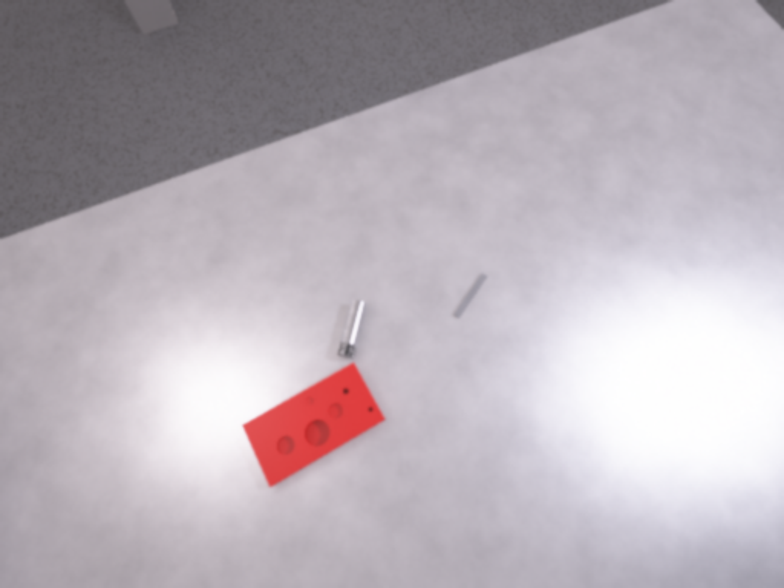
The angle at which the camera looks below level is 70°.
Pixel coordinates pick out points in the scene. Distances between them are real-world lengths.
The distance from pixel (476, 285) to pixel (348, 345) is 0.183 m.
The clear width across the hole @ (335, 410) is 0.017 m.
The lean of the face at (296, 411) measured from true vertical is 90°.
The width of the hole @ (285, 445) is 0.020 m.
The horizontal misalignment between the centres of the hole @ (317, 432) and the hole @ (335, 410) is 0.031 m.
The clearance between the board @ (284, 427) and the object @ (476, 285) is 0.139 m.
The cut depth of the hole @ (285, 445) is 0.008 m.
